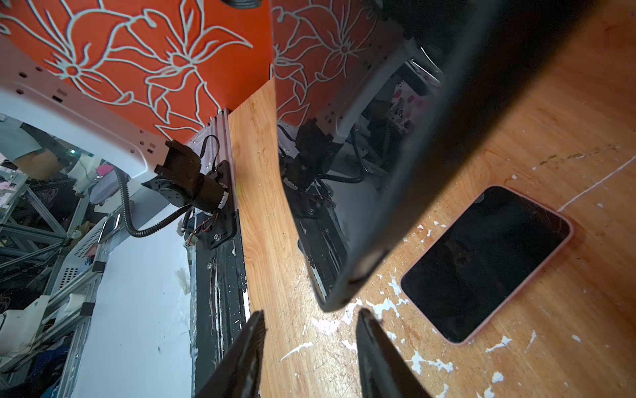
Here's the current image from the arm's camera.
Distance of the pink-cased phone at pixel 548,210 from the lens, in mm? 207mm.
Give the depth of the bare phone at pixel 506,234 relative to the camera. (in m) 0.216m.
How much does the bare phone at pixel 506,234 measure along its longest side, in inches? 5.8in.
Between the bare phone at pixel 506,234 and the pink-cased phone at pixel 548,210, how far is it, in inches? 1.5in.
